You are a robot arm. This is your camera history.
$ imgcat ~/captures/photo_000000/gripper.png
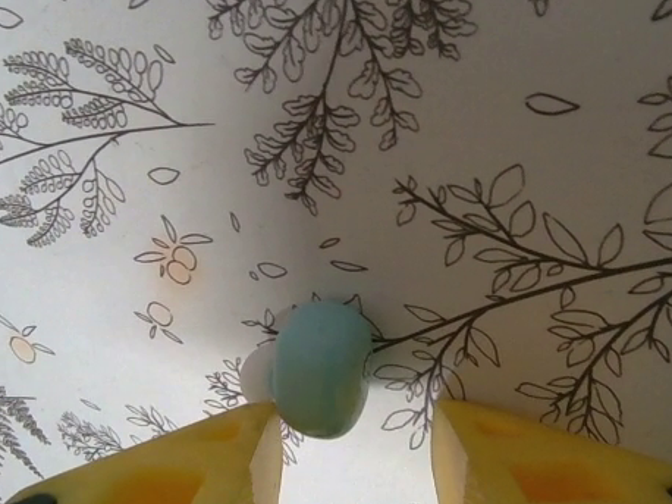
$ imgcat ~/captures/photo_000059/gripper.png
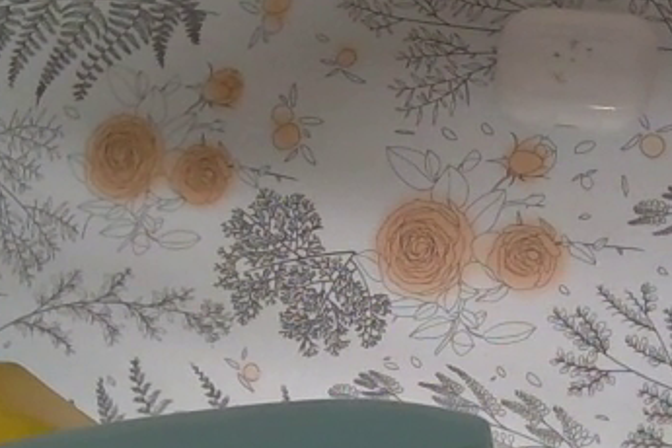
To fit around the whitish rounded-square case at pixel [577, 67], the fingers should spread 58 millimetres.
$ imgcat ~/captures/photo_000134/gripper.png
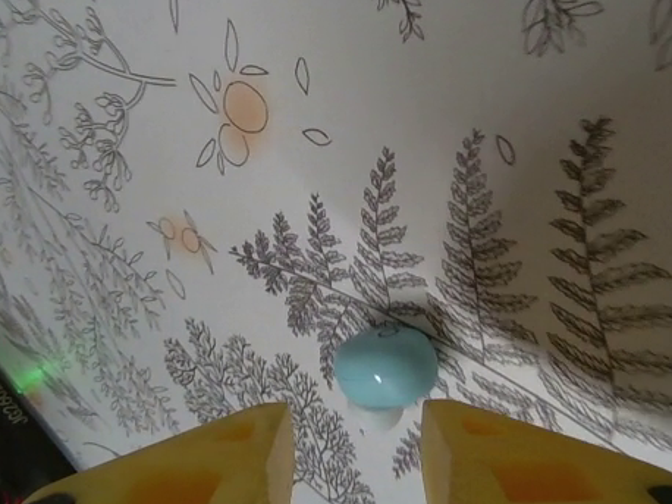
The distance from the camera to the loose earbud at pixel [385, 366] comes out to 107 millimetres.
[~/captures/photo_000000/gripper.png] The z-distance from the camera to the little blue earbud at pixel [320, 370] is 85 millimetres.
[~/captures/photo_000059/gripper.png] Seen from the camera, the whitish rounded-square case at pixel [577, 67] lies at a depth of 283 millimetres.
